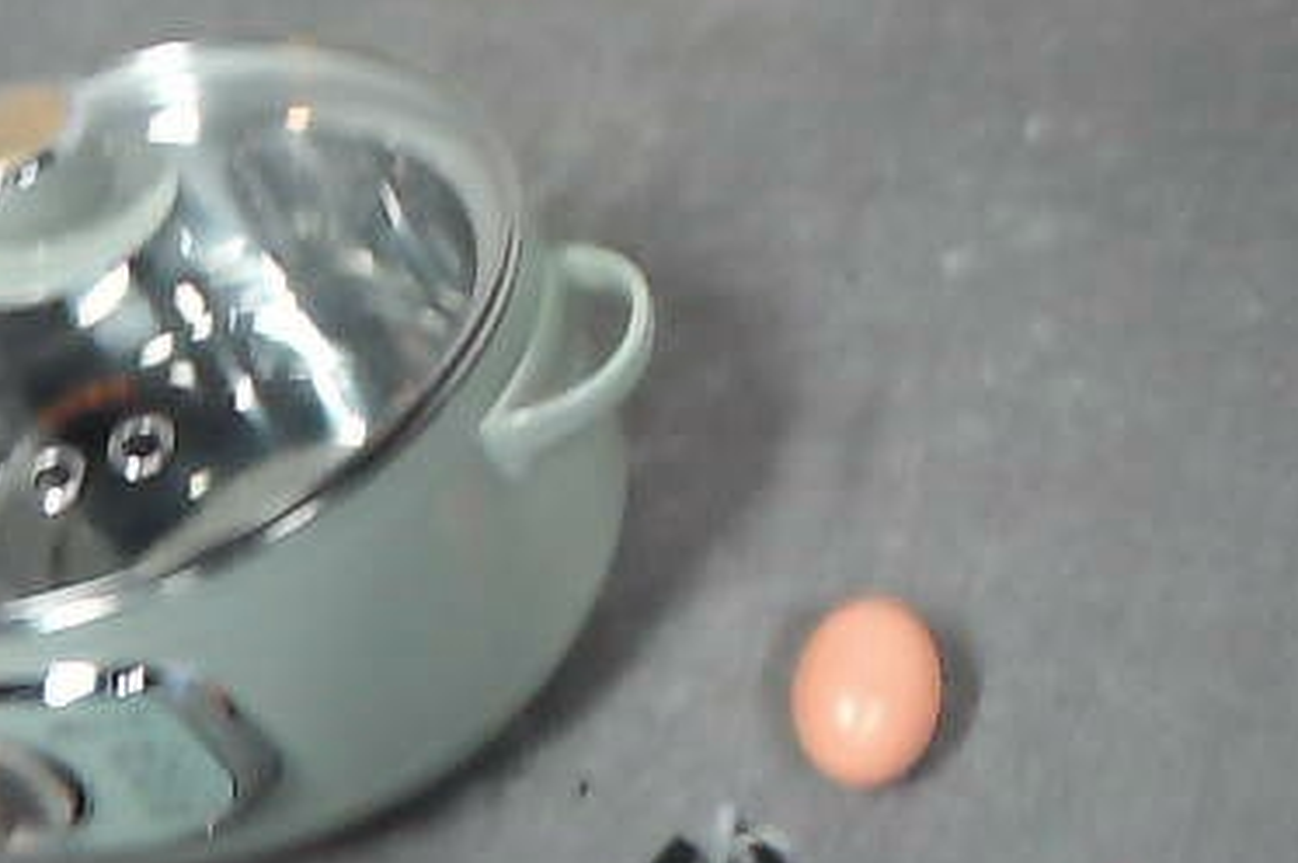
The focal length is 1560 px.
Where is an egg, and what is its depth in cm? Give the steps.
Pixel: (864, 683)
Edge pixels: (869, 596), (869, 788)
Size in pixels = 788 - 596 = 192 px
True size ≈ 5.5 cm
Depth = focal length × true size / size in pixels = 1560 × 5.5 / 192 = 44.7 cm
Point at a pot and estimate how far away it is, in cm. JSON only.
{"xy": [189, 506], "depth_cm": 52.7}
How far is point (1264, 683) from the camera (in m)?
0.452
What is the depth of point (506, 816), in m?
0.472
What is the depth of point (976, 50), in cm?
66.4
